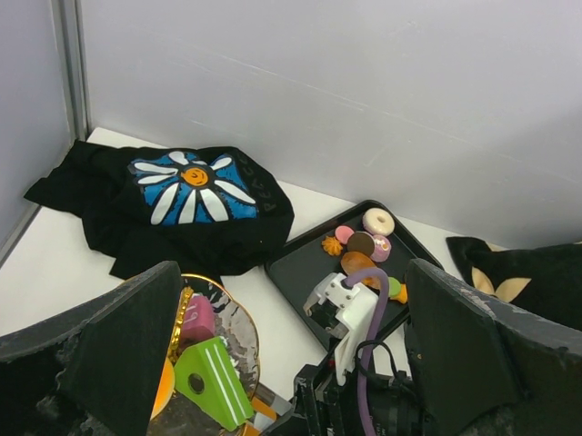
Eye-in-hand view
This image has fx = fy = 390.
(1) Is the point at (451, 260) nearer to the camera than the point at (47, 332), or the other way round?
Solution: The point at (47, 332).
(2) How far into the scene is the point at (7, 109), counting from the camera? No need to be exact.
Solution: 55 cm.
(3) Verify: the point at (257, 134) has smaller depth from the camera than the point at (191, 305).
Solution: No.
